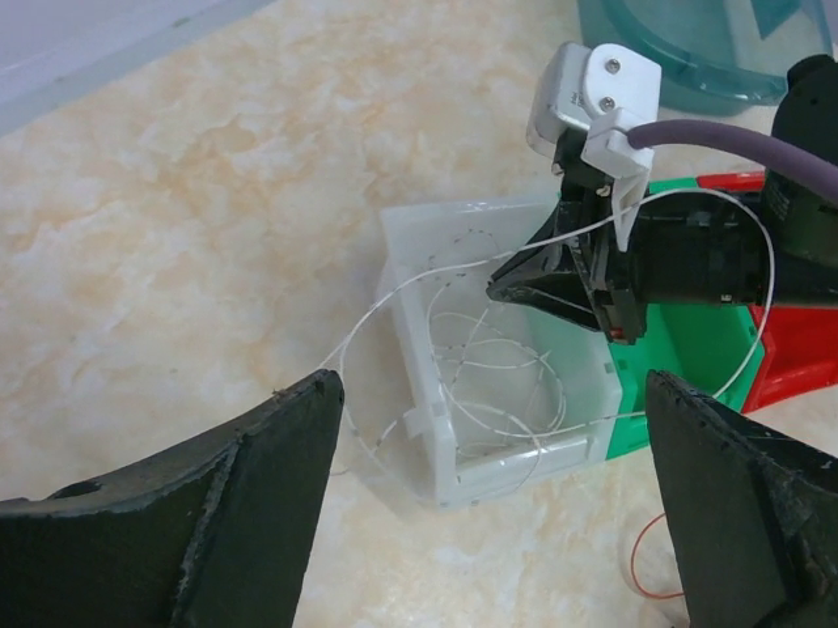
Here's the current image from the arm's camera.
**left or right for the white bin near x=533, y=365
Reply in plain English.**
With the gripper as reference, the white bin near x=533, y=365 sits to the right.

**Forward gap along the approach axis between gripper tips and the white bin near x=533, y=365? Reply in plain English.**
Projected onto the approach axis, the distance from the fingertips to the white bin near x=533, y=365 comes to 0.159 m.

